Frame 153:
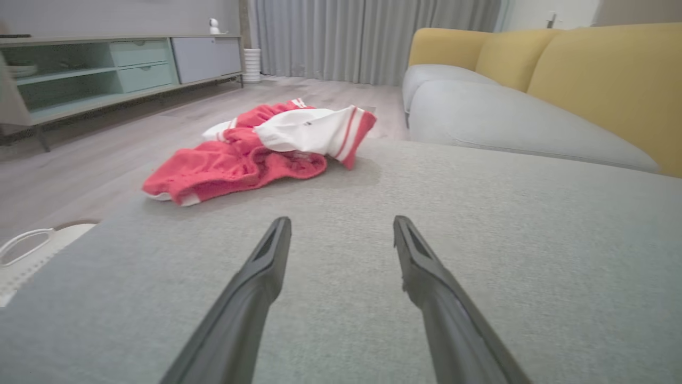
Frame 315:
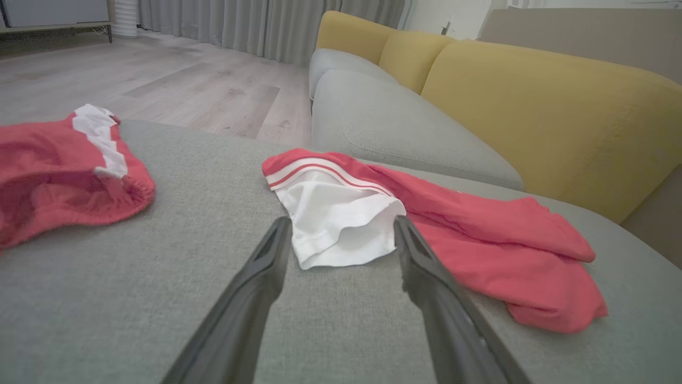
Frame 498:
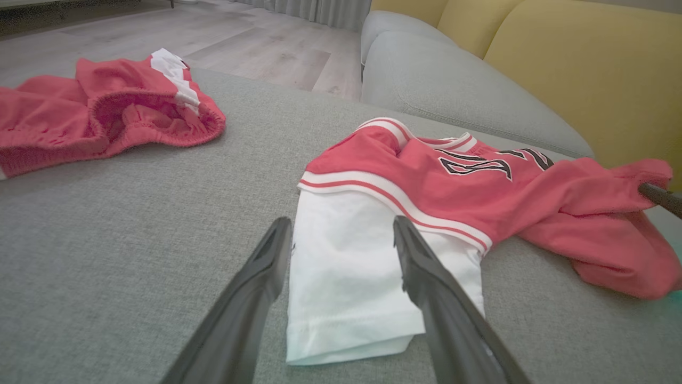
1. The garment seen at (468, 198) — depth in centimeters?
Around 20.7 centimeters.
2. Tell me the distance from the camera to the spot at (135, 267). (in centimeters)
Around 14.2 centimeters.
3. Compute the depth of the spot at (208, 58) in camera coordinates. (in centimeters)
Around 144.0 centimeters.
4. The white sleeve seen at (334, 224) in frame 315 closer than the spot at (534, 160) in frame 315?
Yep.
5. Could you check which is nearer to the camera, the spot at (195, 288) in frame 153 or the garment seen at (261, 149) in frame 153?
The spot at (195, 288) in frame 153.
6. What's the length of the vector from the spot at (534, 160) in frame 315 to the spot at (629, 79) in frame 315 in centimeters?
Around 27.1 centimeters.
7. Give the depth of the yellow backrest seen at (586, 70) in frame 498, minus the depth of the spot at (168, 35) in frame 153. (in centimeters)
-100.4 centimeters.
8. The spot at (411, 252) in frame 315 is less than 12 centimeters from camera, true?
Yep.
